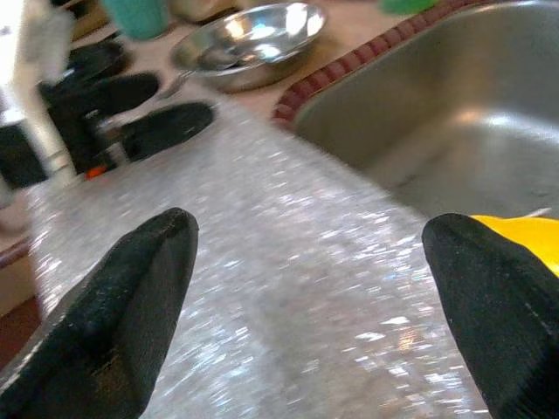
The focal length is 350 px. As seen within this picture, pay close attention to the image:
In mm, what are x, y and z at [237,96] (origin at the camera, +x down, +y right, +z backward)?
(-101, -39, -326)

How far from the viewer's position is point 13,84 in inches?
7.32

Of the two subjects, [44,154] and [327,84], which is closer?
[44,154]

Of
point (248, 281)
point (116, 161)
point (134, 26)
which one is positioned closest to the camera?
point (248, 281)

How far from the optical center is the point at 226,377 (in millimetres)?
129

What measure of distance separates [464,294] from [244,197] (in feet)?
0.444

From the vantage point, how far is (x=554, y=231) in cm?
26.8

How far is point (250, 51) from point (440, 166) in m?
0.259

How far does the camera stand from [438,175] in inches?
16.15

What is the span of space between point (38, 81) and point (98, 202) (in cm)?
8.1

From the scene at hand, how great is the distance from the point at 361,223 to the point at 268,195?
5.6 cm

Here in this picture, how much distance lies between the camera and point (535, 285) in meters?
0.063

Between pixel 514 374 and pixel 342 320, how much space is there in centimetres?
7.0

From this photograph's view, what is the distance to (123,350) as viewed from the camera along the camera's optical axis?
6.1 cm

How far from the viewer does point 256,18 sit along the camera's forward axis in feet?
1.272

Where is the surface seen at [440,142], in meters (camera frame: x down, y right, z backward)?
(-0.077, 0.199, -0.432)

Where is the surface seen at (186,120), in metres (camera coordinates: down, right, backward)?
(-0.063, -0.068, -0.259)

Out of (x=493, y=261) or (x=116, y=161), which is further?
(x=116, y=161)

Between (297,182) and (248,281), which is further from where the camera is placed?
(297,182)

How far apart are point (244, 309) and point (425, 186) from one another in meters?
0.324

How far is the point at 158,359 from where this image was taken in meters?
0.075

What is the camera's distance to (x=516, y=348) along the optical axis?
64 millimetres

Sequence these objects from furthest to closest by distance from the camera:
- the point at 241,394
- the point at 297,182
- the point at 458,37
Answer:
1. the point at 458,37
2. the point at 297,182
3. the point at 241,394
